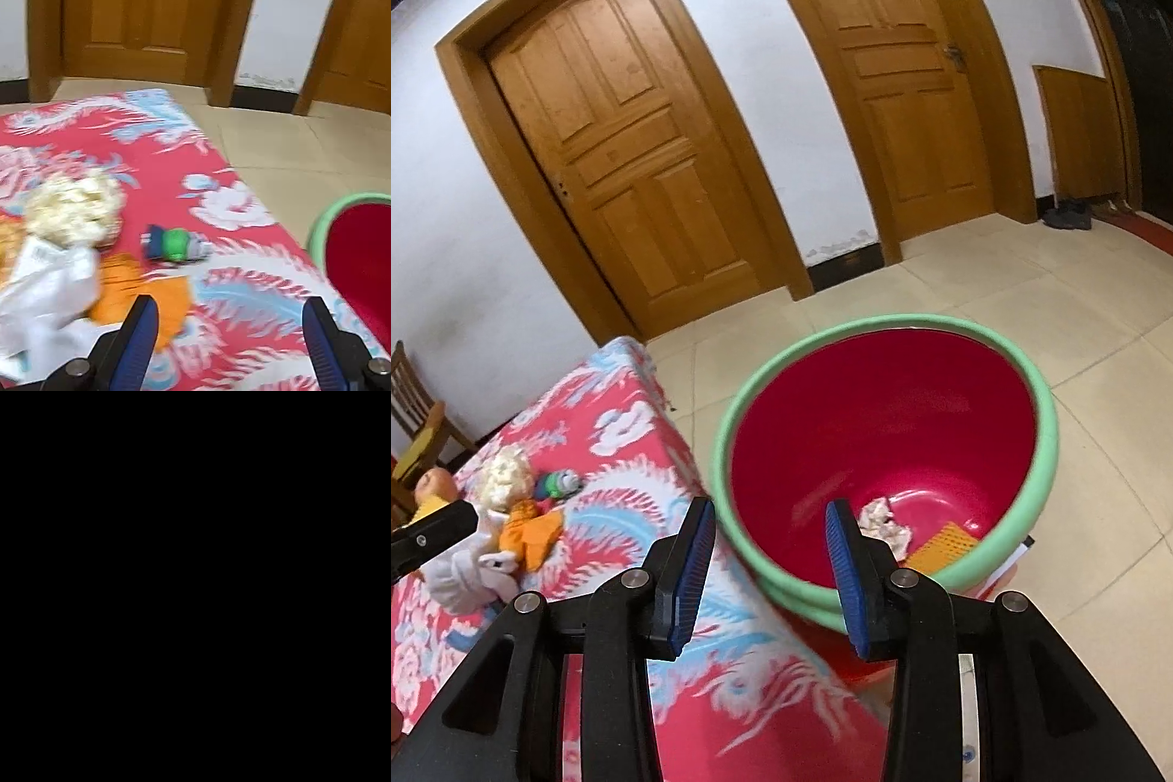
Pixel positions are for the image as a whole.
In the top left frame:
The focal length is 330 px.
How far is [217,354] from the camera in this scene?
189 millimetres

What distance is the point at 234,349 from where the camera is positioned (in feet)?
0.630

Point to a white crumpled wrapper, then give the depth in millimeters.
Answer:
[44, 298], 145 millimeters

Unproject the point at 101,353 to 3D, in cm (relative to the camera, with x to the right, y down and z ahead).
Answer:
(-2.7, 4.3, 8.2)

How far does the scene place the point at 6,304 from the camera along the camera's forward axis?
0.136 m

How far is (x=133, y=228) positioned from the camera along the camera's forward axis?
25.7 centimetres

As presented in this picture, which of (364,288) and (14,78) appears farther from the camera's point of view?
(14,78)

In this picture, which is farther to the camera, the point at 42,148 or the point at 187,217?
the point at 42,148

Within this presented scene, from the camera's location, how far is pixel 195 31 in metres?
1.534

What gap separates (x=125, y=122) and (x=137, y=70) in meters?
1.432

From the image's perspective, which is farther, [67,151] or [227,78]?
[227,78]

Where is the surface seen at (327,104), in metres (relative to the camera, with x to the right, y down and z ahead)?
(0.791, -0.566, 1.860)

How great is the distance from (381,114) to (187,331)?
7.409ft

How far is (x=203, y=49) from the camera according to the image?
5.263ft

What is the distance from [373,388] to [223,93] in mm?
1593

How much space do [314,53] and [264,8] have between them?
353 mm

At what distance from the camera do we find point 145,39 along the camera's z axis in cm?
155.3

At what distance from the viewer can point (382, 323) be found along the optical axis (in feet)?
1.497
